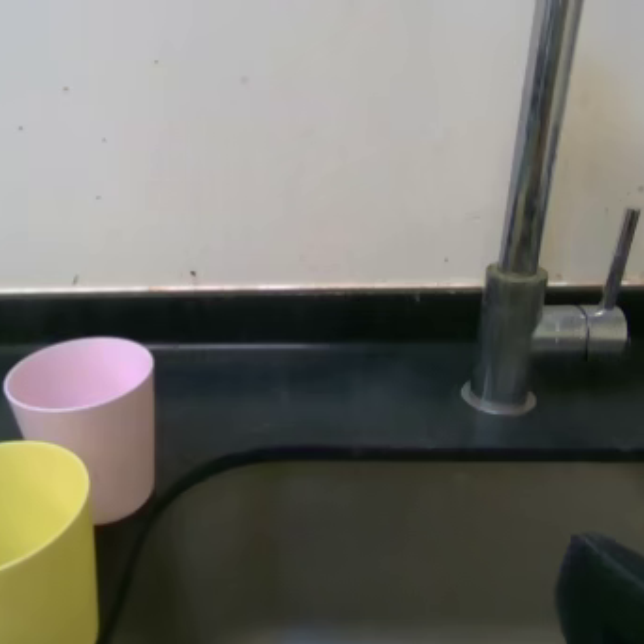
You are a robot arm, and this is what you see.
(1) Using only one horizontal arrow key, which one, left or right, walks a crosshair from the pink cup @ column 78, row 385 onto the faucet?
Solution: Right
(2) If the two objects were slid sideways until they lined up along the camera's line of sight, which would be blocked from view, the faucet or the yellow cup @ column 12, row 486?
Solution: The faucet
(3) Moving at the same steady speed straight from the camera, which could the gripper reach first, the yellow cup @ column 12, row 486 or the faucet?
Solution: The yellow cup
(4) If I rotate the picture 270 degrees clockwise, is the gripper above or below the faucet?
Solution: Below
